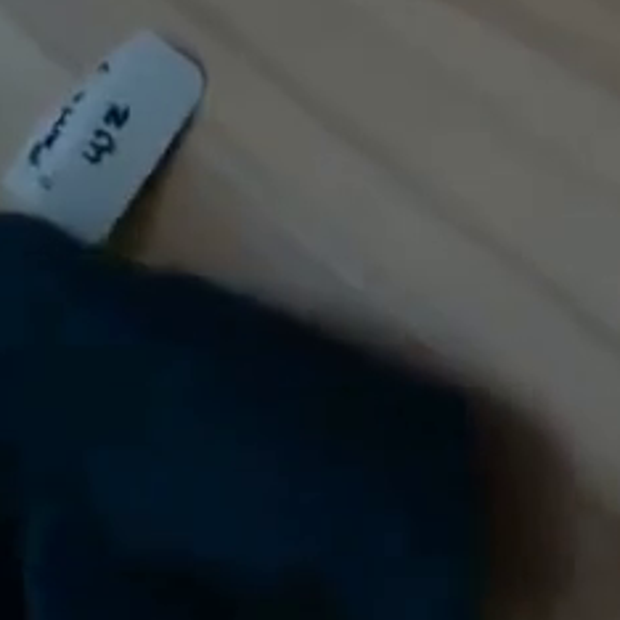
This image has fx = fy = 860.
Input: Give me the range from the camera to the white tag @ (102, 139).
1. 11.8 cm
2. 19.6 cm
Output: 2. 19.6 cm
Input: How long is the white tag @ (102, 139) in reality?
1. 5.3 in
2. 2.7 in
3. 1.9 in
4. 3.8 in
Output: 3. 1.9 in
